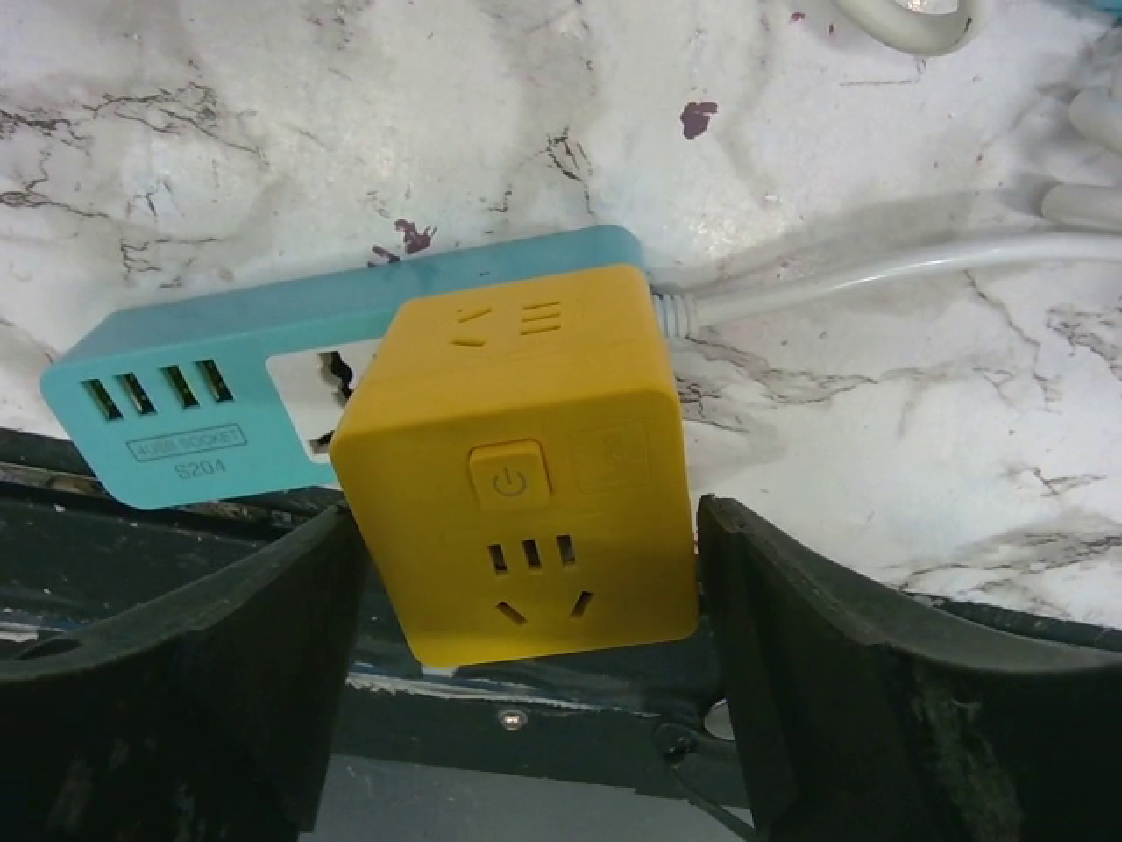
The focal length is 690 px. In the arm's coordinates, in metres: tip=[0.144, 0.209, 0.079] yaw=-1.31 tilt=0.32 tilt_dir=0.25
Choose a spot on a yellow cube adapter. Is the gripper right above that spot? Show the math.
Yellow cube adapter: at (509, 451)
Going straight down, the gripper lands at: (539, 516)
Gap right in the picture ≈ -0.003 m
Gap up in the picture ≈ 0.031 m
Picture right, in the arm's axes = (cos(yaw), sin(yaw)) = (cos(-1.31), sin(-1.31)) = (0.258, -0.966)
Picture up, in the arm's axes = (-sin(yaw), cos(yaw)) = (0.966, 0.258)
Move = gap right · picture right + gap up · picture up = -0.003 · (0.258, -0.966) + 0.031 · (0.966, 0.258) = (0.029, 0.011) m
New position = tip + move = (0.144, 0.209) + (0.029, 0.011) = (0.173, 0.220) m
Distance to move = √(0.029² + 0.011²) = 0.031 m
Lined up (within 0.02 m)? 0.031 ≥ 0.02, so no
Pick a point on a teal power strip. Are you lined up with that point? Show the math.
Teal power strip: at (213, 395)
Going straight down, the gripper lands at: (539, 516)
Gap right in the picture ≈ -0.085 m
Gap up in the picture ≈ 0.010 m
Picture right, in the arm's axes = (cos(yaw), sin(yaw)) = (cos(-1.31), sin(-1.31)) = (0.258, -0.966)
Picture up, in the arm's axes = (-sin(yaw), cos(yaw)) = (0.966, 0.258)
Move = gap right · picture right + gap up · picture up = -0.085 · (0.258, -0.966) + 0.010 · (0.966, 0.258) = (-0.012, 0.085) m
New position = tip + move = (0.144, 0.209) + (-0.012, 0.085) = (0.132, 0.294) m
Distance to move = √((-0.012)² + 0.085²) = 0.086 m
Lined up (within 0.02 m)? 0.086 ≥ 0.02, so no
